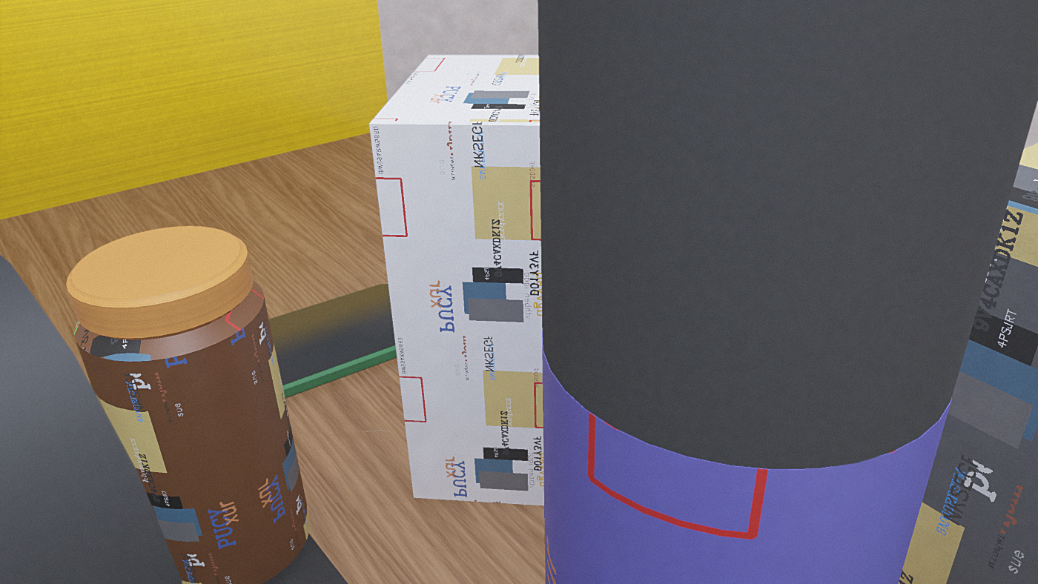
Estimate depth: the jar located at (x=195, y=397). Measure in cm. 26.5
In terms of depth, which comes first from the camera: the box located at (x=466, y=273) or the spot at pixel (x=70, y=333)? box located at (x=466, y=273)
Is the spot at pixel (x=916, y=530) less than 10 cm out from the lens? Yes or no? no
Checking: how far is the spot at pixel (x=921, y=278) from my camera right now (cm)? 13.0
Compared with the spot at pixel (x=520, y=33), is the spot at pixel (x=207, y=265) closer to the camera? Yes or no? yes
Say which is more distant from the camera: the spot at pixel (x=962, y=461) or the spot at pixel (x=912, y=324). spot at pixel (x=962, y=461)
What's the 3D distance the box located at (x=466, y=273) to the jar located at (x=195, y=397) (cm)? 10.2
